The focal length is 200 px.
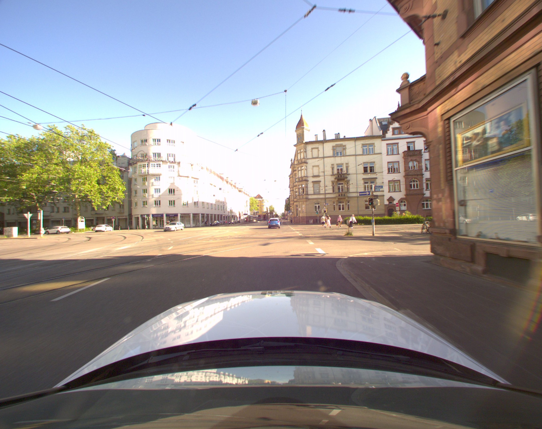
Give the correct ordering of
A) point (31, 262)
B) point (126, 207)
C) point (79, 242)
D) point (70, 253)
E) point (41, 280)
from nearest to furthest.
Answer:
point (41, 280)
point (31, 262)
point (70, 253)
point (79, 242)
point (126, 207)

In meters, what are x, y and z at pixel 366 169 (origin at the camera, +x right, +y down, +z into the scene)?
(21.58, -10.27, 47.80)

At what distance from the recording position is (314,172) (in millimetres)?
44437

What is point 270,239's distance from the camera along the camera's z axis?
1468 cm

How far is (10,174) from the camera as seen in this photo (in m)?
40.4

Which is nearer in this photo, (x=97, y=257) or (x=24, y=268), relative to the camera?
(x=24, y=268)

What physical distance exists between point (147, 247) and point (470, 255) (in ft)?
46.7

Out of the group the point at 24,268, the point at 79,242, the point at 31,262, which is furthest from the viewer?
the point at 79,242

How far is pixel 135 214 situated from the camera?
48094mm

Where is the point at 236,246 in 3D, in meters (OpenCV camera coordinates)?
(-2.12, 1.80, 11.26)

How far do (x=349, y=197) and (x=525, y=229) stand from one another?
40523mm

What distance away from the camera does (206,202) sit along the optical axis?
57.8 meters

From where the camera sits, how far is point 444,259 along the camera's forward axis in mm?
5502

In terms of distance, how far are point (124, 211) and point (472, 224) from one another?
66816mm

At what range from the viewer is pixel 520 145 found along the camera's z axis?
3.81 metres

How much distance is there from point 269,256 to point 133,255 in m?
6.41

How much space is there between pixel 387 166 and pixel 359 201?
900cm

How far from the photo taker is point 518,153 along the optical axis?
13.1ft

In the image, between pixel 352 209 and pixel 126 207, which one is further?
pixel 126 207

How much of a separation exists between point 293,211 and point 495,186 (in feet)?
180

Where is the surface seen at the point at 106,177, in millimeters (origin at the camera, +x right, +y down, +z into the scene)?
(-40779, -8617, 49028)

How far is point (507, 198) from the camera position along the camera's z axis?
4.28m

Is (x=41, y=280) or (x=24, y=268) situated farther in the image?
(x=24, y=268)
